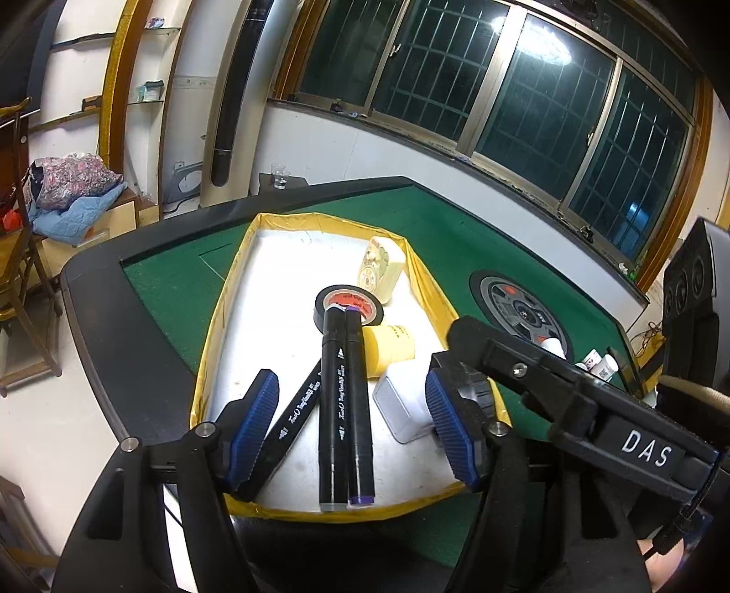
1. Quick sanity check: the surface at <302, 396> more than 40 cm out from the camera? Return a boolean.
false
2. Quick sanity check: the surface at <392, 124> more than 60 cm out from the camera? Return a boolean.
true
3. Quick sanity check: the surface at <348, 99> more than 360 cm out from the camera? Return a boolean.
false
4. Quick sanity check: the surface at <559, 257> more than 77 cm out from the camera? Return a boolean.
true
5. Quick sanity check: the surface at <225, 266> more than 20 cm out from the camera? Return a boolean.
true
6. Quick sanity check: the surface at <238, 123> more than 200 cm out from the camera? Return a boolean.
false
